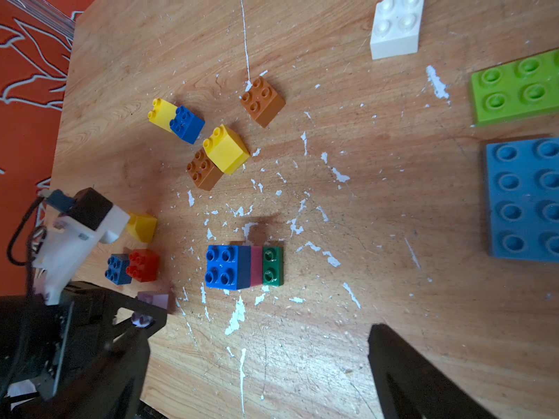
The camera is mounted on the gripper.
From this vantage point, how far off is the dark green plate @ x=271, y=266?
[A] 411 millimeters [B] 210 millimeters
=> B
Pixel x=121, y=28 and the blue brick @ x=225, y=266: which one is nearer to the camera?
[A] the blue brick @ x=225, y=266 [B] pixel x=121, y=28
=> A
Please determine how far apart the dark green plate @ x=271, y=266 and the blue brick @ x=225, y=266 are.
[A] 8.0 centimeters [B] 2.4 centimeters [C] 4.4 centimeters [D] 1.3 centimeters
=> C
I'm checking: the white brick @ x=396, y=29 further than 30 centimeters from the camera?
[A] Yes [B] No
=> B
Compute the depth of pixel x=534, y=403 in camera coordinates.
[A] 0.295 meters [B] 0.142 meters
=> B
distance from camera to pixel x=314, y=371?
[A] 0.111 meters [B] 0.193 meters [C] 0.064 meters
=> B
